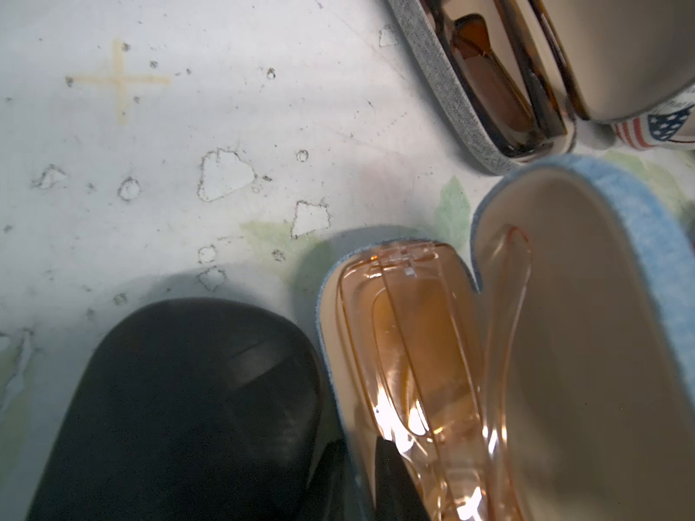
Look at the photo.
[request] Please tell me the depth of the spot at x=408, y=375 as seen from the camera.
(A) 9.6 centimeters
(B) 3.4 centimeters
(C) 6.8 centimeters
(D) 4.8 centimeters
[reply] (A)
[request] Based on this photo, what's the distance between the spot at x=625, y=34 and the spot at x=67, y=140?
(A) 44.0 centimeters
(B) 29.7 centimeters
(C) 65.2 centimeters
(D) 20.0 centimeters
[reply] (D)
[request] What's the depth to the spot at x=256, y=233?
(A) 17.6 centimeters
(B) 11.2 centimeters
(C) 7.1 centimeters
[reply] (B)
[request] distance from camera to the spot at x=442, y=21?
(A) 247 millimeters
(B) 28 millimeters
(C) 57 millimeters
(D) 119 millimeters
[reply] (D)
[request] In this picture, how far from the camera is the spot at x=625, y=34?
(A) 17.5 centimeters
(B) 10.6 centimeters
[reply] (B)
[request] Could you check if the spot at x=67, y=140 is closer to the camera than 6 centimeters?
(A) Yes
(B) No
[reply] (B)
